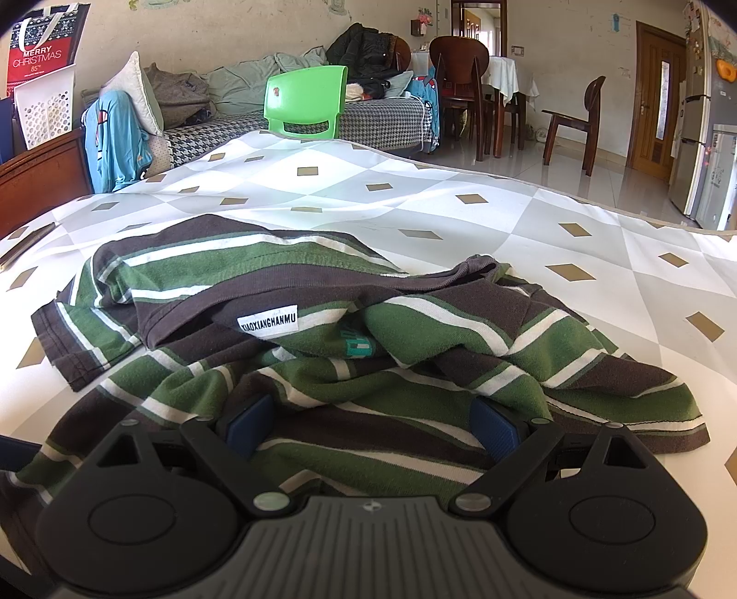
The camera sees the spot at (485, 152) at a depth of 214.9 centimeters.
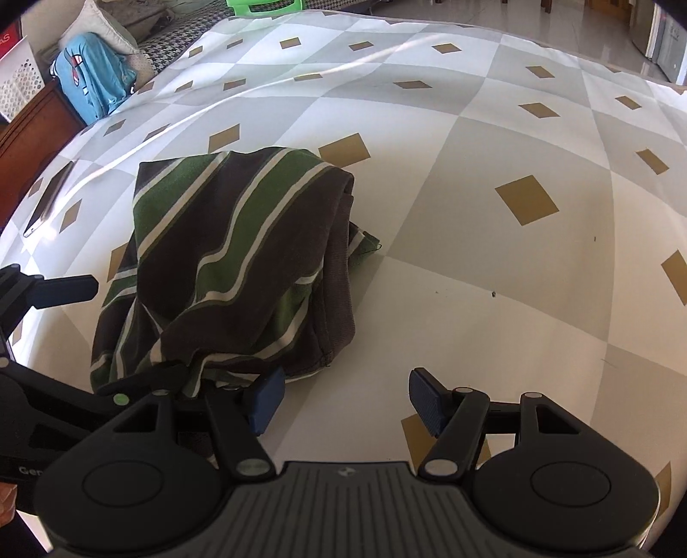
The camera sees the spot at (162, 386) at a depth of 13.0 centimeters.
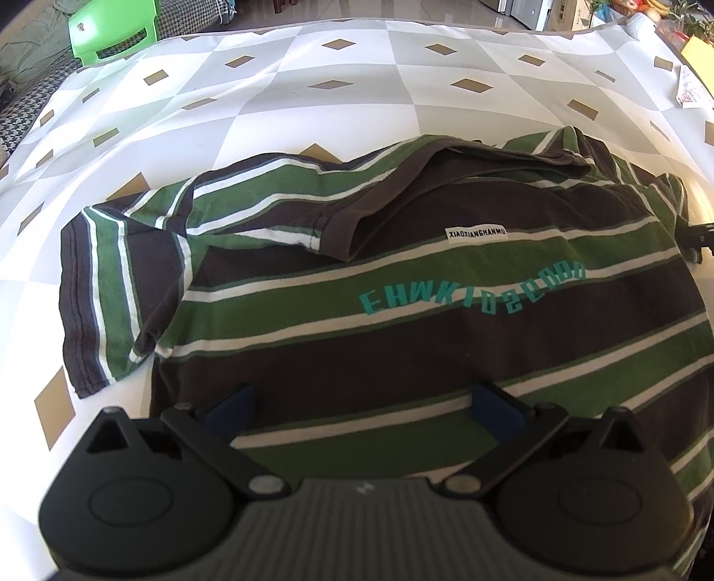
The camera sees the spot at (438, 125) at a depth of 25.1 centimeters.
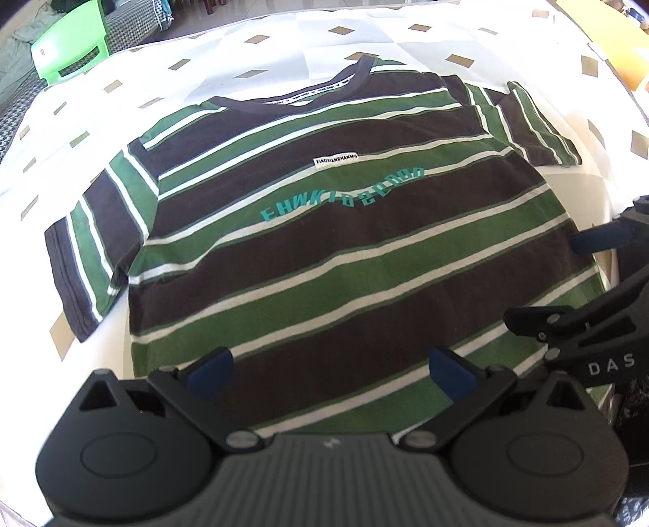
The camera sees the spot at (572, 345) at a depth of 8.9 centimeters.
